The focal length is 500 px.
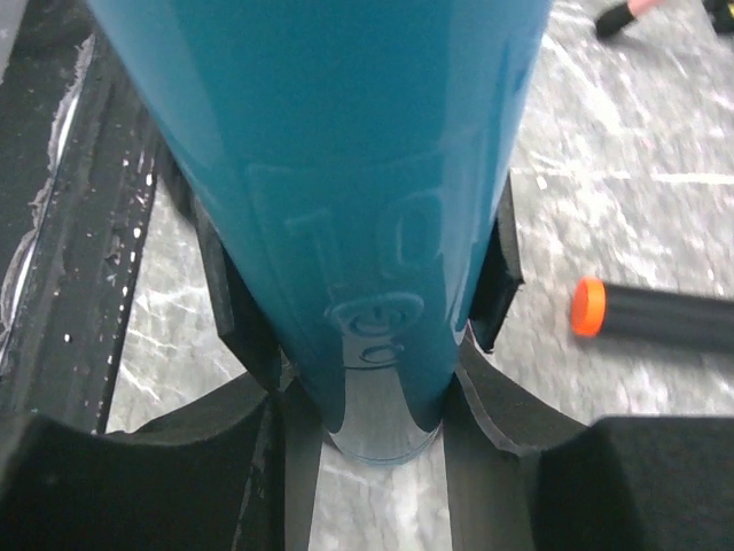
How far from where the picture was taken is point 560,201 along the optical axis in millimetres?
321

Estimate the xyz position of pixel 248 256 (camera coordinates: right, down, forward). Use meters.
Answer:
(-0.015, -0.002, 0.065)

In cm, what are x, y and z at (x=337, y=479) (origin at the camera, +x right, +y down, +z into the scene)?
(-1.6, 11.2, 27.5)

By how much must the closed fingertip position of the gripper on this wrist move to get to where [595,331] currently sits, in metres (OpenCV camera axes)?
(0.124, 0.013, 0.122)

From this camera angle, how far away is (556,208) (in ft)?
1.047

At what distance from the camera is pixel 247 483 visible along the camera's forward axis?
2.84 inches

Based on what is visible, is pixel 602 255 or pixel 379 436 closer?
pixel 379 436

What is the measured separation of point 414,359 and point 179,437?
0.040m

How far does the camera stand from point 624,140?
33.3 centimetres

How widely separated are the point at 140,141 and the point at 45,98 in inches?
2.98

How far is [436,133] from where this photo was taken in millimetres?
48

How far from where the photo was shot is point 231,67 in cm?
4.2

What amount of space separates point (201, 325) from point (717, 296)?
11.89 inches

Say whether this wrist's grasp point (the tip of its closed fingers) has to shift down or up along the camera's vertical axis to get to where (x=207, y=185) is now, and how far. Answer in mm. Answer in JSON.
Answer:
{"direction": "up", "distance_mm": 28}

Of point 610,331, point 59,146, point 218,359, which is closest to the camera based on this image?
point 610,331

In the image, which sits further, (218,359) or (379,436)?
(218,359)

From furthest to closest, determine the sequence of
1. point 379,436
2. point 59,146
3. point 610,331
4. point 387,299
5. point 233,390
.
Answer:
point 59,146 > point 610,331 > point 379,436 > point 233,390 > point 387,299

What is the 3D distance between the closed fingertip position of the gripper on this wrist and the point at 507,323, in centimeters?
16.9

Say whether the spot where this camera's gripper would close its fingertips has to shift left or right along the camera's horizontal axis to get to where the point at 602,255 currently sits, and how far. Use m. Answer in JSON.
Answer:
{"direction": "right", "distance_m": 0.146}

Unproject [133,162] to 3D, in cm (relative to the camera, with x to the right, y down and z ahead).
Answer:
(-15.5, -7.5, 34.2)

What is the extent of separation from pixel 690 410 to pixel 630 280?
0.083 meters

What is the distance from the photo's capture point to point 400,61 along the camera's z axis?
0.137 feet

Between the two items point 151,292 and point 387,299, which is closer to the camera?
point 387,299

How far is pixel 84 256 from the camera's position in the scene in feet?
1.052

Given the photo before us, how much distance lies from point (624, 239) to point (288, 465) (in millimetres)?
289

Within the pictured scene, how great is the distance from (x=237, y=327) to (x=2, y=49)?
417mm

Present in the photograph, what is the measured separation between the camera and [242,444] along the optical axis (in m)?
0.072
